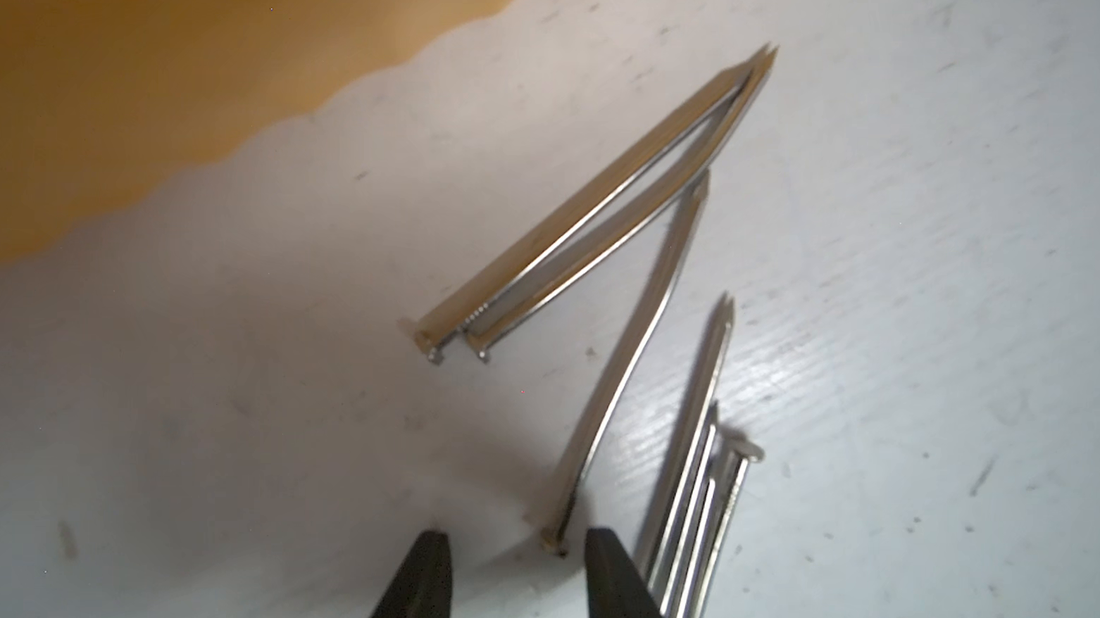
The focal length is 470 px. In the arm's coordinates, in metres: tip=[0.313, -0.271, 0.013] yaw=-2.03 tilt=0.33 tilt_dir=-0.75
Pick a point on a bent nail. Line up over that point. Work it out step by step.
Bent nail: at (630, 365)
Spot straight below the gripper: (522, 540)
Error right in the image ~ 0.021 m
Error up in the image ~ 0.035 m
Image right, in the arm's axes = (cos(yaw), sin(yaw)) = (cos(-2.03), sin(-2.03)) = (-0.443, -0.896)
Image up, in the arm's axes = (-sin(yaw), cos(yaw)) = (0.896, -0.443)
Move = error right * image right + error up * image up = 0.021 * (-0.443, -0.896) + 0.035 * (0.896, -0.443) = (0.022, -0.034) m
Target = tip + move = (0.313, -0.271) + (0.022, -0.034) = (0.335, -0.305) m
Length of the move = sqrt(0.022**2 + (-0.034)**2) = 0.040 m
Lined up to begin with (within 0.02 m)? 0.040 >= 0.02, so no
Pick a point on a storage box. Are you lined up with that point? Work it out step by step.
Storage box: at (74, 52)
Spot straight below the gripper: (522, 540)
Error right in the image ~ -0.071 m
Error up in the image ~ 0.088 m
Image right, in the arm's axes = (cos(yaw), sin(yaw)) = (cos(-2.03), sin(-2.03)) = (-0.443, -0.896)
Image up, in the arm's axes = (-sin(yaw), cos(yaw)) = (0.896, -0.443)
Move = error right * image right + error up * image up = -0.071 * (-0.443, -0.896) + 0.088 * (0.896, -0.443) = (0.110, 0.025) m
Target = tip + move = (0.313, -0.271) + (0.110, 0.025) = (0.423, -0.246) m
Length of the move = sqrt(0.110**2 + 0.025**2) = 0.113 m
Lined up (within 0.02 m)? 0.113 >= 0.02, so no
